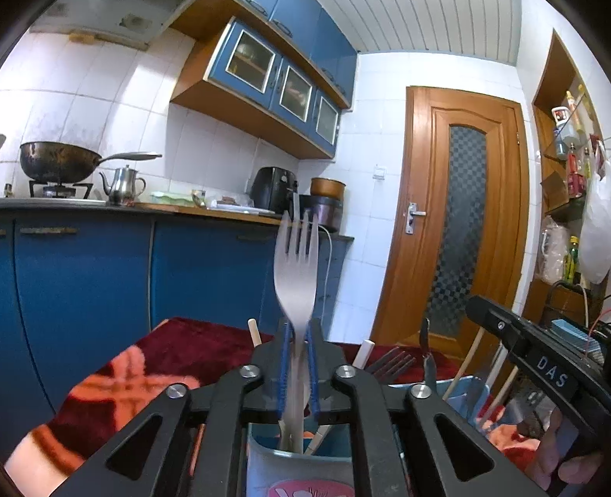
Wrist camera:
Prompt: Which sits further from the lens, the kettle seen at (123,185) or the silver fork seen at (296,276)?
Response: kettle

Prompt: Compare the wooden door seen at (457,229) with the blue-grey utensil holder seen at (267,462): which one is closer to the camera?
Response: blue-grey utensil holder

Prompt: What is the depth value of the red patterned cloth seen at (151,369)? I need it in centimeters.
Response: 22.5

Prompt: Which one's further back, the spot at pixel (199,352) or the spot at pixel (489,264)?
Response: spot at pixel (489,264)

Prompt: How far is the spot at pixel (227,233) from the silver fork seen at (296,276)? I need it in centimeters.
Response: 63.6

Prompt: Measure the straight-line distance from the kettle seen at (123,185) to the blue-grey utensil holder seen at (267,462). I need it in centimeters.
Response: 100.1

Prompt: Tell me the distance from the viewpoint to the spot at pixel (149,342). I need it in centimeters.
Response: 28.0

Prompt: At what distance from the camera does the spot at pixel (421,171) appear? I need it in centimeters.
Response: 124.3

